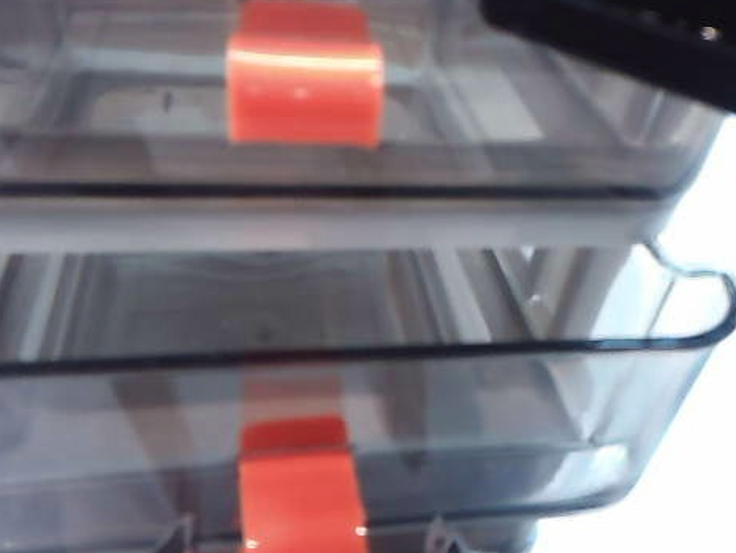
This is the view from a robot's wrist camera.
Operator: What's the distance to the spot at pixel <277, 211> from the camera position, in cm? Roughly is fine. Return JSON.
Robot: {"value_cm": 10}
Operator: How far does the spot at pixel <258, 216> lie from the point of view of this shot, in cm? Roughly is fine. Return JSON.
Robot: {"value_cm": 10}
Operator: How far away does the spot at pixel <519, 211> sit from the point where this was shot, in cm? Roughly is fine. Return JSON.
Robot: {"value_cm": 10}
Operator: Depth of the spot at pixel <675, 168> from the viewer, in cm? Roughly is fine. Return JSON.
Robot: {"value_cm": 10}
